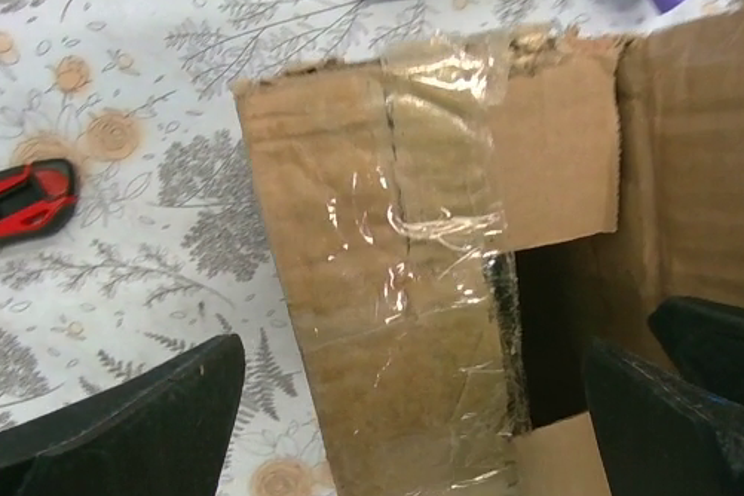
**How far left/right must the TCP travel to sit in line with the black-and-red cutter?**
Left 21.6 centimetres.

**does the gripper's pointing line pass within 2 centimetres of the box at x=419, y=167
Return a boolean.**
False

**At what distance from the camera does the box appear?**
Approx. 14.1 centimetres.

